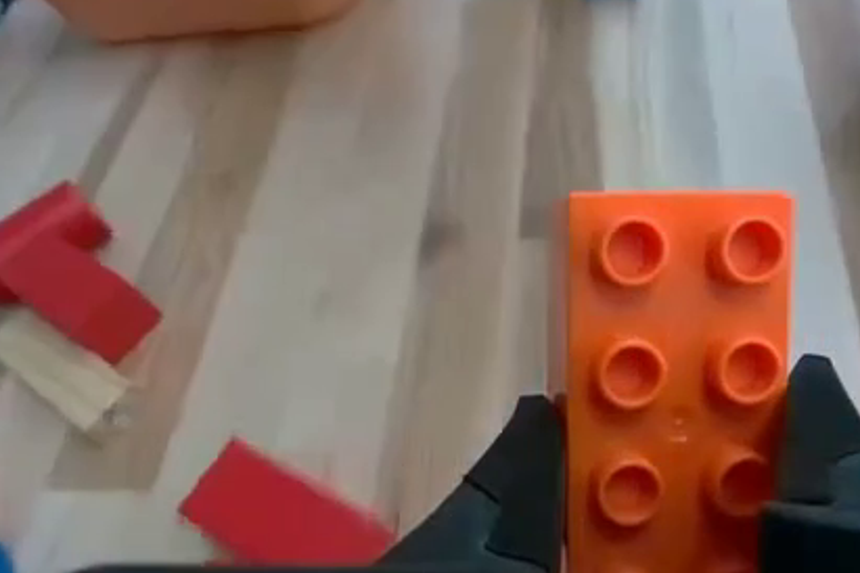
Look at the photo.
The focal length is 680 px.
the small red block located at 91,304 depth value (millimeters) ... 269
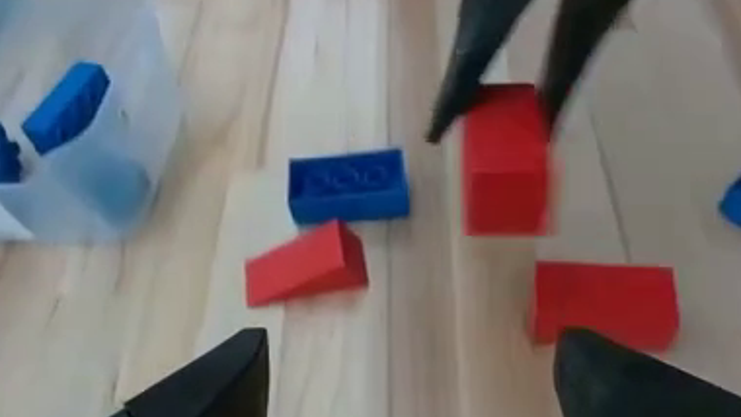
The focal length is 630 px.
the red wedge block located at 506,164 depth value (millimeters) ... 217
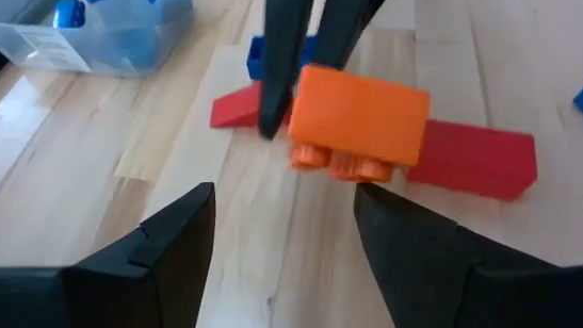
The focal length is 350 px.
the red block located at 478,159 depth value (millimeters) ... 188
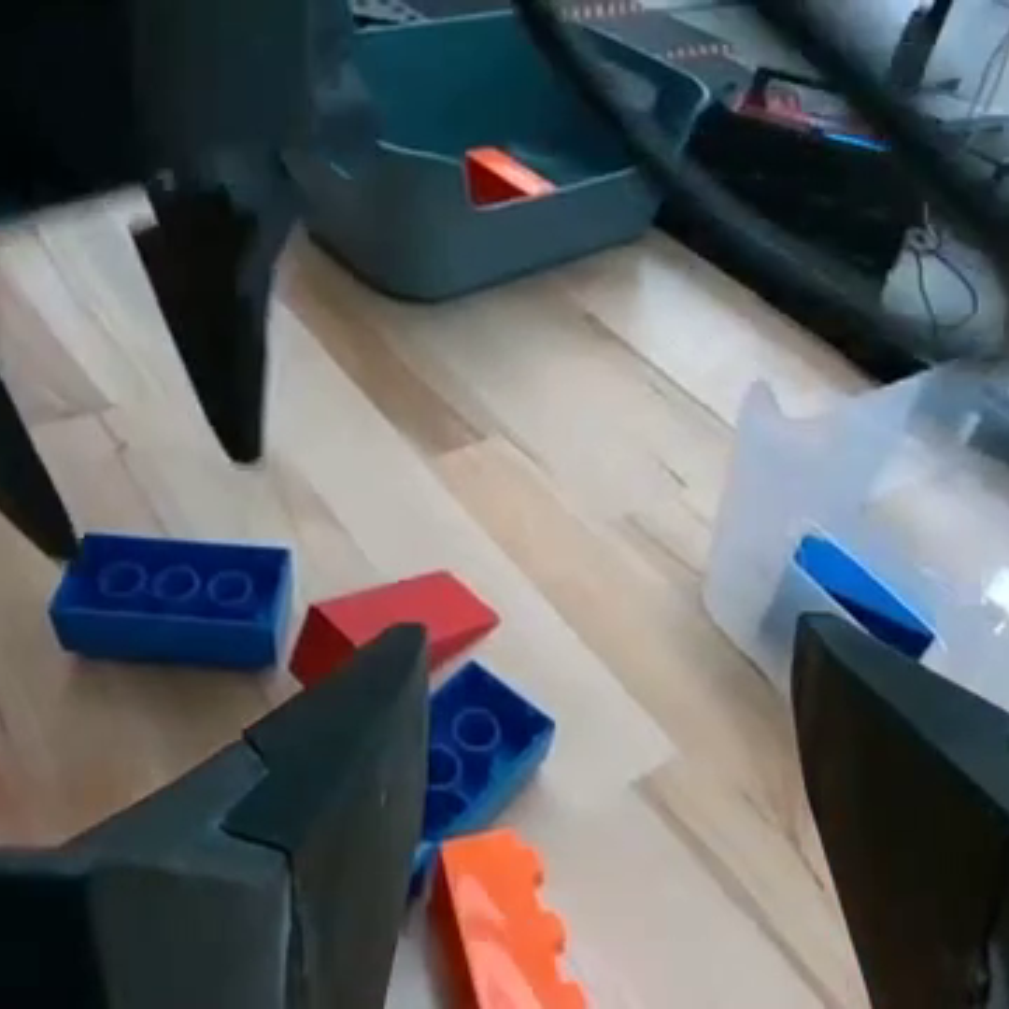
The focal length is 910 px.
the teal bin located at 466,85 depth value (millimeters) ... 521
